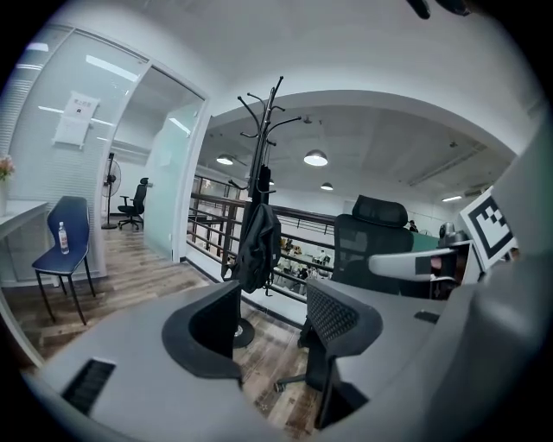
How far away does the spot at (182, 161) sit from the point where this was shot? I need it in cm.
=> 136.5 centimeters
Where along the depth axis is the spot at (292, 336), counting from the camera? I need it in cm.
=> 80.4 centimeters
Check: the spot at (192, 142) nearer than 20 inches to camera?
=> no
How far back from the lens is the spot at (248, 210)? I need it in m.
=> 0.671 meters
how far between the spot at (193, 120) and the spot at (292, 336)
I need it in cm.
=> 261.3 centimeters
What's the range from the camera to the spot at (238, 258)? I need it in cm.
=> 58.1 centimeters
